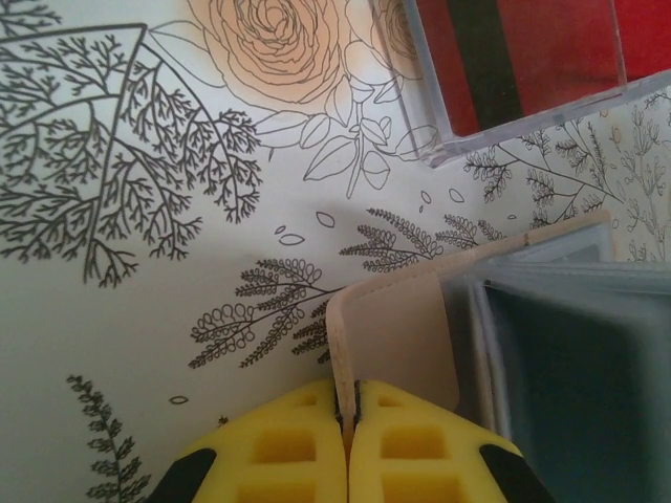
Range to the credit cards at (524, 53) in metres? Maybe 0.098m.
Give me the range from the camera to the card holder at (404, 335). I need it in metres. It's about 0.107m away.
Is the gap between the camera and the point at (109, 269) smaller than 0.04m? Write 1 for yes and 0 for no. 0
